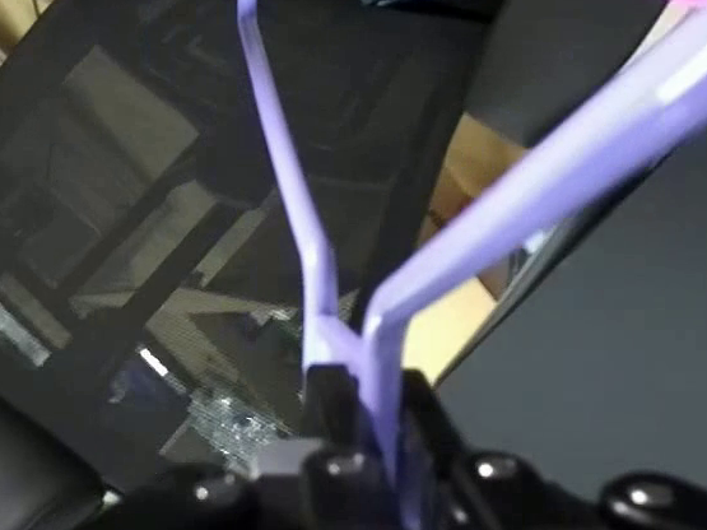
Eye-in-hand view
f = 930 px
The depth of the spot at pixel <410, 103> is 84.1 cm.
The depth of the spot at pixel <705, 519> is 12.2 cm.
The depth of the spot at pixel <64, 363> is 79.3 cm.
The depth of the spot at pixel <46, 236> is 83.7 cm.
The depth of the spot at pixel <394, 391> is 15.9 cm.
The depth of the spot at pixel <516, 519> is 11.8 cm.
